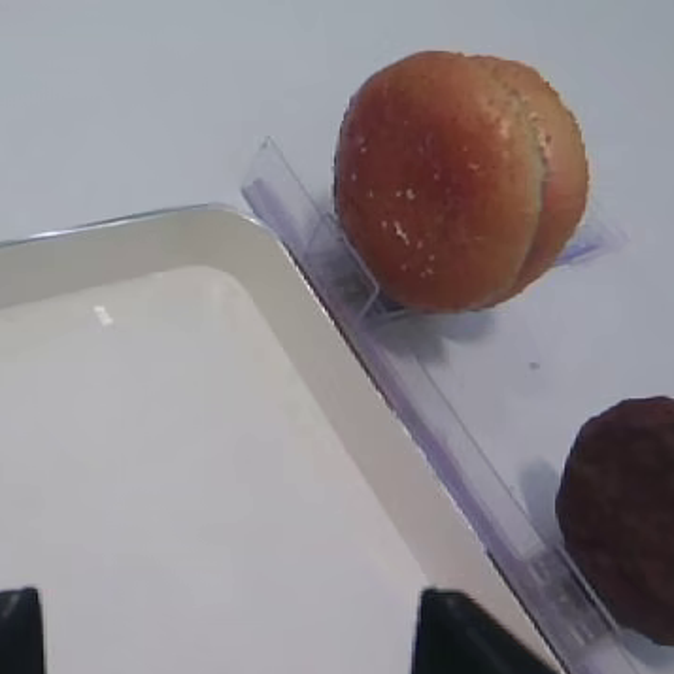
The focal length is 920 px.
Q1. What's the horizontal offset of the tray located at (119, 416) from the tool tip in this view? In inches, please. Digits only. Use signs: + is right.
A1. -1.4

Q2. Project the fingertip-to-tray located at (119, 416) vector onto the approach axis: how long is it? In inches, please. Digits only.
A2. 7.9

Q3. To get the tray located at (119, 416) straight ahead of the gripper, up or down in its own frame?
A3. down

